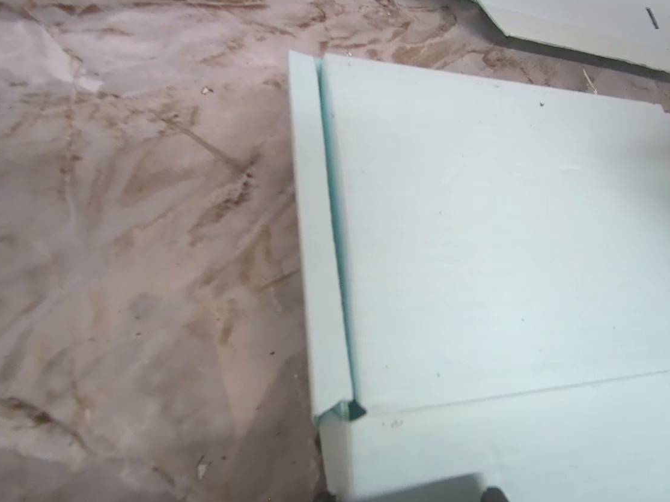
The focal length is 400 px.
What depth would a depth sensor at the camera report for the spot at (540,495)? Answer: 0.092m
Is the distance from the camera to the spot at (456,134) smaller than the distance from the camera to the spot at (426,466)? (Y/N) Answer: N
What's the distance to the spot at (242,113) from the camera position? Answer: 0.170m
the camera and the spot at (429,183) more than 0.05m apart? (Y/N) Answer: Y
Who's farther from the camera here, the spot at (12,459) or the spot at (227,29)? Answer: The spot at (227,29)
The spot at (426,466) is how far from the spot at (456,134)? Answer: 0.091m
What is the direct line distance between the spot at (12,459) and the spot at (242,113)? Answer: 0.122m
